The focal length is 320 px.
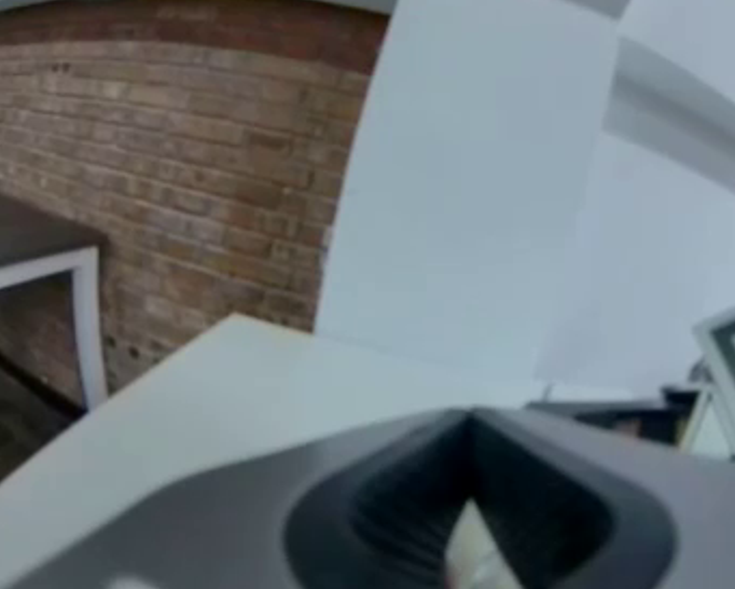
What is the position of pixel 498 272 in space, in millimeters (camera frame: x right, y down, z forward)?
(219, -33, 516)

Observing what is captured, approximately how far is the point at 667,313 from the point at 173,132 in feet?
4.555

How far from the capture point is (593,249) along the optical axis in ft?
2.096

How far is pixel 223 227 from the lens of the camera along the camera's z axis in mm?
784

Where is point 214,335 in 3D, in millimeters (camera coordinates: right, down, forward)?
(-244, 67, 530)

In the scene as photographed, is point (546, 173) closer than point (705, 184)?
Yes

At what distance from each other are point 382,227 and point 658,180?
706 mm

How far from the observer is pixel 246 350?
517mm

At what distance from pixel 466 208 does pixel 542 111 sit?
0.215 meters

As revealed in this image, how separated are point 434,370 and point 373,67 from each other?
0.645 meters

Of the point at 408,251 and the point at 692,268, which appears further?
the point at 692,268

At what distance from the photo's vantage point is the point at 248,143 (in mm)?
721

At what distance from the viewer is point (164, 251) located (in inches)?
32.63

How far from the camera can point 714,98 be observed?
0.373 meters

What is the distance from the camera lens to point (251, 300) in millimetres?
822

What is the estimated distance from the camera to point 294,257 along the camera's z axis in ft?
2.535

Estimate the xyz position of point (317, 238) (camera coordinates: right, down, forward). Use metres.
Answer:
(-0.115, -0.125, 0.751)

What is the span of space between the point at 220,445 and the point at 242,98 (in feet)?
2.351

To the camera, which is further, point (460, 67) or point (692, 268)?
point (692, 268)

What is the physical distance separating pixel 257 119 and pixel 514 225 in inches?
24.39

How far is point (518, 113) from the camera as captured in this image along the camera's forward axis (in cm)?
43.8
